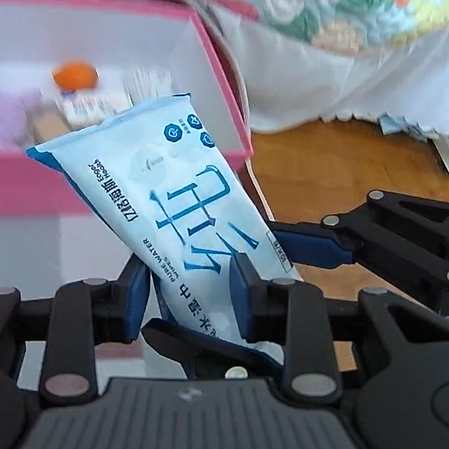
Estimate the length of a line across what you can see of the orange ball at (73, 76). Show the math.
True size ≈ 5.2 cm
Opposite edges: (53, 79), (97, 73)
Size in pixels = sqrt((97 - 53)^2 + (79 - 73)^2) = 44 px
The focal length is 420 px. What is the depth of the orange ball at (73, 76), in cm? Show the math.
Depth = focal length * true size / size in pixels = 420 * 5.2 / 44 = 49.6 cm
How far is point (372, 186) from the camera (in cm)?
64.7
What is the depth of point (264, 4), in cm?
45.7
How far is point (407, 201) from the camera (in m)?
0.169
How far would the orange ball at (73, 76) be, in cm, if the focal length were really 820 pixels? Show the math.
Depth = focal length * true size / size in pixels = 820 * 5.2 / 44 = 96.9 cm
